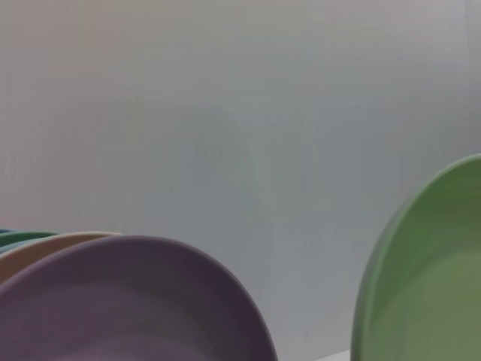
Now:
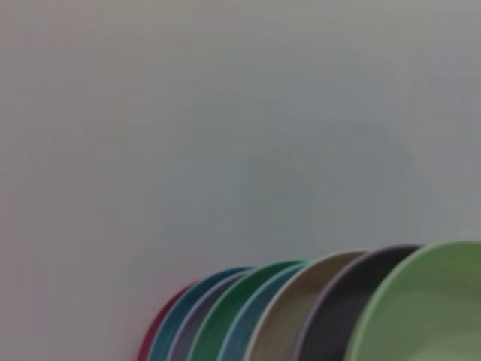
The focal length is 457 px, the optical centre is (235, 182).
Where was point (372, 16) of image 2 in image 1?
out of view
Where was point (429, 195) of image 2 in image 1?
[246, 197]
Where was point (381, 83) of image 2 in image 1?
[228, 71]
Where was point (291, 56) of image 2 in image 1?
[138, 9]
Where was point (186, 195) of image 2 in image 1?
out of view
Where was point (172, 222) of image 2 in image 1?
out of view
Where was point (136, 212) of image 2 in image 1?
out of view
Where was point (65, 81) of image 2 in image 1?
out of view
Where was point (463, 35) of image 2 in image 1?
[318, 50]
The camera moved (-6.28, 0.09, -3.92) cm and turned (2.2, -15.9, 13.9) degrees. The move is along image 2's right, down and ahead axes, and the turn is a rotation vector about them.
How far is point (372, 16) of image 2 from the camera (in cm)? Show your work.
Same point in image 1: out of view, so can't triangulate
Depth ≈ 50.6 cm
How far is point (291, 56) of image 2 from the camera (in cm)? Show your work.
Same point in image 1: (138, 9)
Lens distortion: small
Corrected for the turn = (138, 9) rotated by (-2.2, 15.9, -13.9) degrees = (231, 46)
Parallax in x = 231 - 291 = -60 px
Pixels from centre = 231 - 235 = -4 px
Depth = (focal length · move right - pixels from centre · move ahead) / parallax = (457 · (-6.28) - (-4) · (-3.92)) / (-60) = (-2869.96 - 15.68) / (-60) = -2885.64 / (-60) = 48.1 cm
